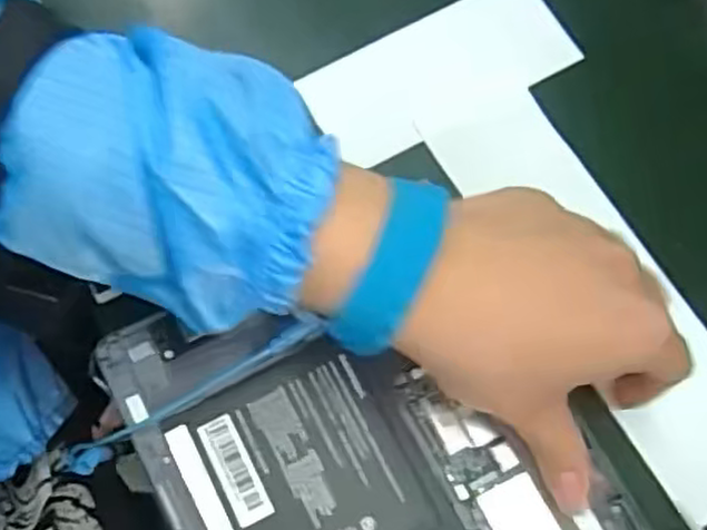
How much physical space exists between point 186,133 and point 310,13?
0.185m

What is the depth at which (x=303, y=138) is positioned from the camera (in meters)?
0.258

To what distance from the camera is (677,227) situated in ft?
1.313

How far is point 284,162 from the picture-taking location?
0.247 m

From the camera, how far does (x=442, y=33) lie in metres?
0.401

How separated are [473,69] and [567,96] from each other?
4.7 centimetres

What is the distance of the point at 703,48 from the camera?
41.1cm

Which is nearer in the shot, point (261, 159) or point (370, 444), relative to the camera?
point (261, 159)

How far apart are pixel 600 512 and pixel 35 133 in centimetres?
26.4

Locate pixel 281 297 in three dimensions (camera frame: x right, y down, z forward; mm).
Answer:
(-25, 10, 256)

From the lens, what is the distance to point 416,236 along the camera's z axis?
25.9cm

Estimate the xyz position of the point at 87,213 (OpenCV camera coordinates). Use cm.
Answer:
(-8.9, -1.7, 24.8)

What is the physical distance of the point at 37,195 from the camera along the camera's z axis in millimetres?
245

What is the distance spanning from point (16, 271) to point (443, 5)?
250 mm

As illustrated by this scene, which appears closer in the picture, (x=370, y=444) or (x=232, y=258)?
(x=232, y=258)

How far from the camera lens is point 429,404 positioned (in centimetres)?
33.9

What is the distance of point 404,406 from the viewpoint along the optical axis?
338 mm

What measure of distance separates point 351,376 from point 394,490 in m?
0.048

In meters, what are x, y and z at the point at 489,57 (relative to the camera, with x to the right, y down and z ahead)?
(0.065, -0.104, 0.400)

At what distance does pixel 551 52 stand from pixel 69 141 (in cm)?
26.0
